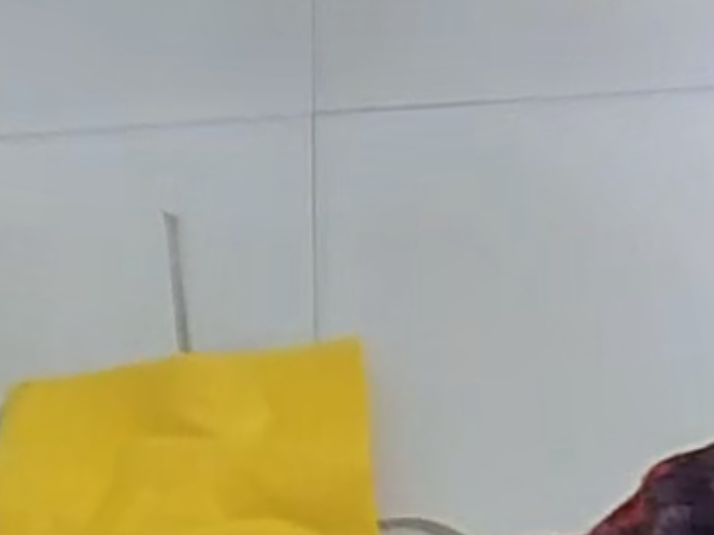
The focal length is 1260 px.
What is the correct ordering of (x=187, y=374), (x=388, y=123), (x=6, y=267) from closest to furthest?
(x=187, y=374), (x=388, y=123), (x=6, y=267)

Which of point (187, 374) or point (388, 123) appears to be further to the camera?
point (388, 123)

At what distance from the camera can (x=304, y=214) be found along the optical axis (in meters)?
1.566

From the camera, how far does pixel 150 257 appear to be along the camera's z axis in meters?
1.577

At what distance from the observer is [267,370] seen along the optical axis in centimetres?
107.1

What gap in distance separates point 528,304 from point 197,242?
17.06 inches

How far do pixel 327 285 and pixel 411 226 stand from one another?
5.00 inches

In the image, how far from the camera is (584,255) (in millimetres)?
1620

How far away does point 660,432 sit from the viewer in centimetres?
178.2

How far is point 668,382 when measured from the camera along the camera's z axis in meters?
1.743

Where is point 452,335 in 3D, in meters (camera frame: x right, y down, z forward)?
(0.124, 0.088, 1.631)

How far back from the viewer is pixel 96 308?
1620mm

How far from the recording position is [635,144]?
154.2 centimetres

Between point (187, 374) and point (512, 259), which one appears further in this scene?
point (512, 259)

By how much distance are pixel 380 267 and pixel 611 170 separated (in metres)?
0.312

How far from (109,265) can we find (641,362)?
0.729m

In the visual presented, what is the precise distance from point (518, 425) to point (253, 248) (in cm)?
44.0

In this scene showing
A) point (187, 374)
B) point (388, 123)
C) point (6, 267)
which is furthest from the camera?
point (6, 267)

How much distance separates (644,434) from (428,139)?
2.001ft

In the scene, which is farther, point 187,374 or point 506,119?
point 506,119

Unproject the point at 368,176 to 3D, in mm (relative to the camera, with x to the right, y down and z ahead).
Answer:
(14, -105, 1446)

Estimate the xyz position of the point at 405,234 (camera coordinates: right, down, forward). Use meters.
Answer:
(0.059, -0.040, 1.523)

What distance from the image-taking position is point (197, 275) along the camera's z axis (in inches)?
63.13
